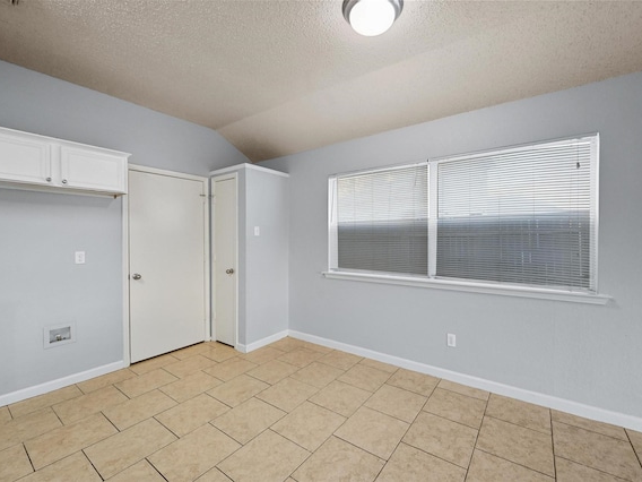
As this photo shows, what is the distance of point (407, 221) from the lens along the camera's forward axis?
10.1ft

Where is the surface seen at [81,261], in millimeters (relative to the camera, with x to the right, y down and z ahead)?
(-2236, 197, 2872)

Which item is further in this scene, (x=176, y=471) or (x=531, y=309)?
(x=531, y=309)

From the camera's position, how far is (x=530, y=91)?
7.46ft

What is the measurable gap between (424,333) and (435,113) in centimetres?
213

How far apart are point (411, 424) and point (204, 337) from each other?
279cm

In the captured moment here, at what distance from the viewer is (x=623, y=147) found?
2.00 m

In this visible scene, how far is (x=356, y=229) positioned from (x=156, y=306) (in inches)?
96.3

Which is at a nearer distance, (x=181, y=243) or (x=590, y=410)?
(x=590, y=410)

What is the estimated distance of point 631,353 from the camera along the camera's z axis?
1997mm

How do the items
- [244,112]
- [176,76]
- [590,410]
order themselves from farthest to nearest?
[244,112], [176,76], [590,410]

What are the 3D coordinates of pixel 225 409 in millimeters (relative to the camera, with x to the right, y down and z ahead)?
(-760, 1347, 2401)

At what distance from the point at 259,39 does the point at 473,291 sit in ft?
8.71

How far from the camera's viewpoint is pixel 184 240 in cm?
366

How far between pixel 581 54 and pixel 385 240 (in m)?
2.09

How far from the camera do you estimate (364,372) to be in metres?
2.98

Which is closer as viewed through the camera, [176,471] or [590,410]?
[176,471]

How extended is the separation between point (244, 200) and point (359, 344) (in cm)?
216

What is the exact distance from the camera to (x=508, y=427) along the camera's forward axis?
2072mm

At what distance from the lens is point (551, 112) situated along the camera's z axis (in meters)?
2.26

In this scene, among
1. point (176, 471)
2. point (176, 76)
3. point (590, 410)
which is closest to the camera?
point (176, 471)

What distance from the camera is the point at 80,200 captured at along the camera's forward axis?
2.86m

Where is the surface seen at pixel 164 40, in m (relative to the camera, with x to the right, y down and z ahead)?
(-1.11, -1.44, 2.16)
